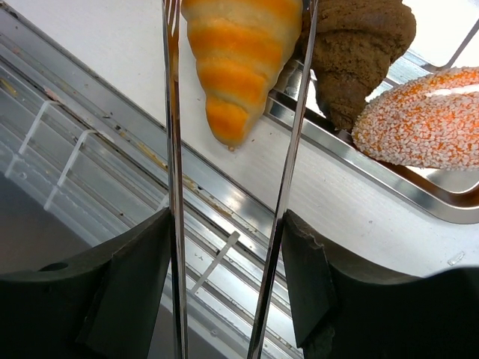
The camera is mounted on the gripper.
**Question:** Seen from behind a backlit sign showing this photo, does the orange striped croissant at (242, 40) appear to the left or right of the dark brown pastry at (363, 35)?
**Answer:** right

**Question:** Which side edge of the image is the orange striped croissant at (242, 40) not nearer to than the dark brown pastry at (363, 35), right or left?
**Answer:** right

